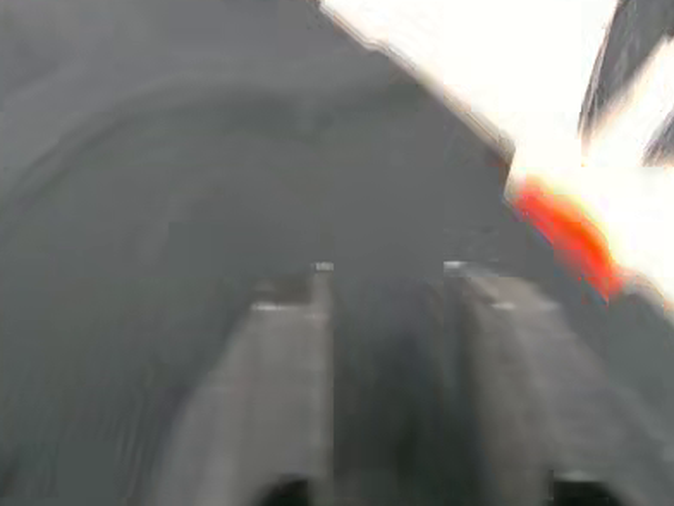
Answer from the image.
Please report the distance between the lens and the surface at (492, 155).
Roughly 7 inches.

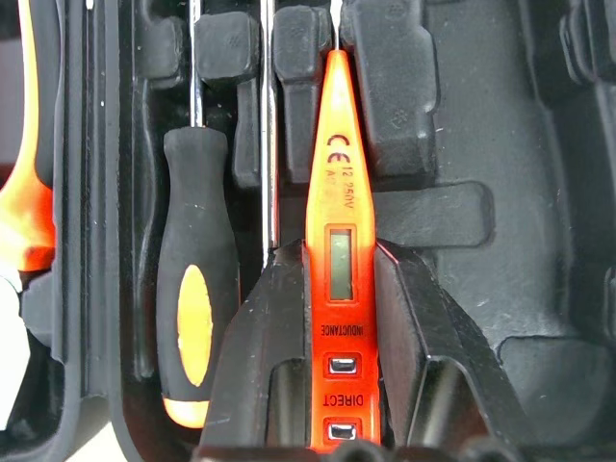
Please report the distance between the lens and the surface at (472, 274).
Roughly 4 inches.

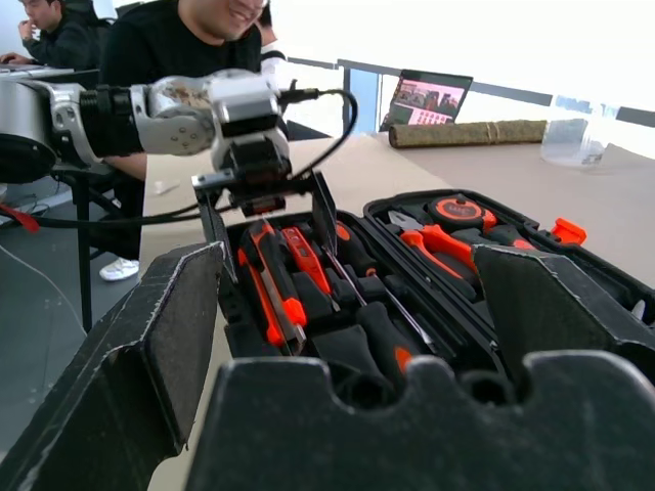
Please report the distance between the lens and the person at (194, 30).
Roughly 35 inches.

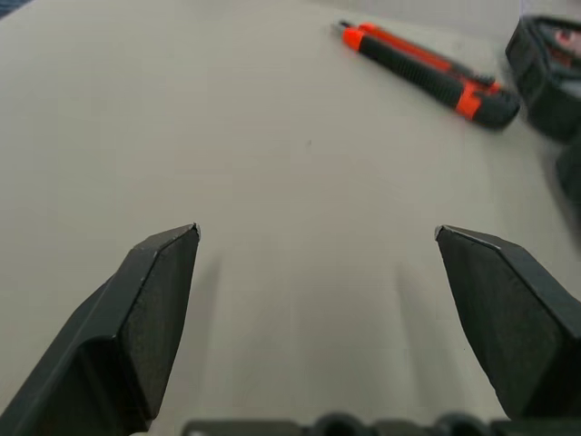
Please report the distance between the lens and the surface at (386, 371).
Roughly 5 inches.

